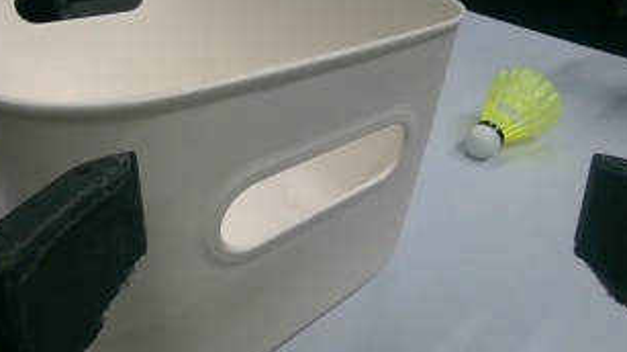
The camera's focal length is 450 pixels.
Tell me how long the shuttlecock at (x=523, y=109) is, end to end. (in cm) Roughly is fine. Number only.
7
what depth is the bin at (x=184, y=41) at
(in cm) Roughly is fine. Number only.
36
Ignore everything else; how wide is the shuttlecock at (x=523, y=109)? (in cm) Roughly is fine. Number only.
5
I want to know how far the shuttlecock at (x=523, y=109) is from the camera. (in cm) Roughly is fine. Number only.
36
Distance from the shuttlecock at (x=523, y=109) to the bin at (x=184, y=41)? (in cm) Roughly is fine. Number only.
28
